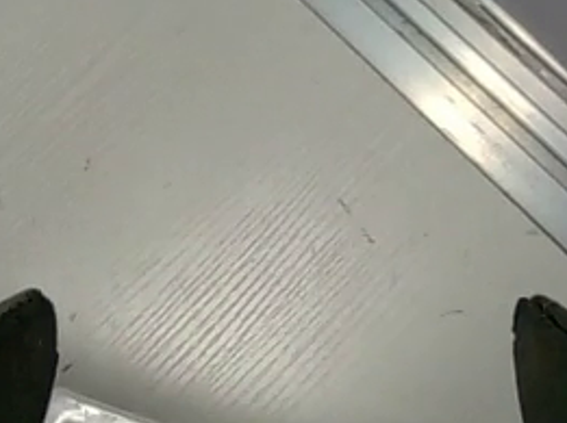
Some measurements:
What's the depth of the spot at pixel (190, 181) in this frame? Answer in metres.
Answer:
0.39
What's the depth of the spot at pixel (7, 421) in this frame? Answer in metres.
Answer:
0.13
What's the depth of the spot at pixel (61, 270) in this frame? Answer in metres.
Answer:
0.39
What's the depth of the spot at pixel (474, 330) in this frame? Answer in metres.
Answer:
0.36
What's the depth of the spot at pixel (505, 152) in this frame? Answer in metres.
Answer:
0.38
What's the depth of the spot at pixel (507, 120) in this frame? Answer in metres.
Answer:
0.39
